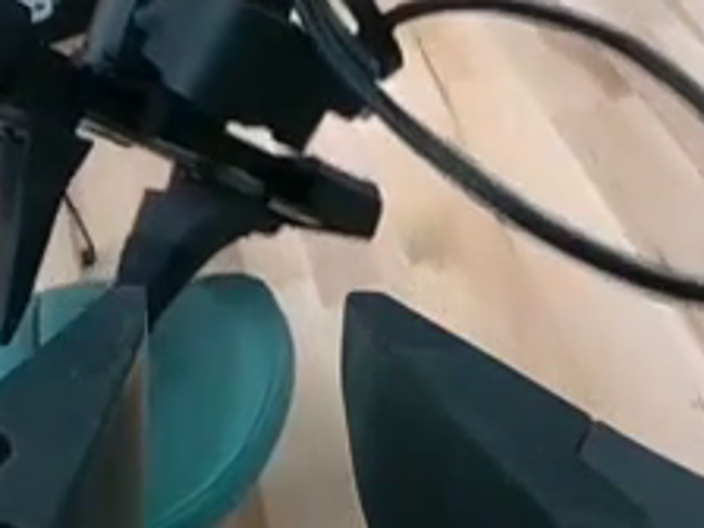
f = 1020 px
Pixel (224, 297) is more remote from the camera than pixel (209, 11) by 9.8 cm.
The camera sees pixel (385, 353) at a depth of 9.2 cm.
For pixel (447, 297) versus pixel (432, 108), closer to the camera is pixel (447, 297).
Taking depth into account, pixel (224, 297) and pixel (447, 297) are 12.8 cm apart.
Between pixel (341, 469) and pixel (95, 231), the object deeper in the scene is pixel (95, 231).
